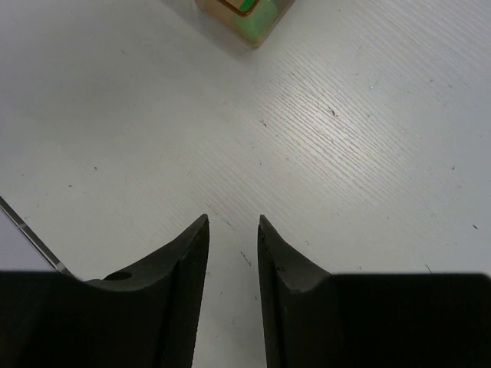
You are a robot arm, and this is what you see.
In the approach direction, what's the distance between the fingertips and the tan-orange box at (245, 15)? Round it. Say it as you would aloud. Fifteen centimetres.
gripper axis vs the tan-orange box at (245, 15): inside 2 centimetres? No.
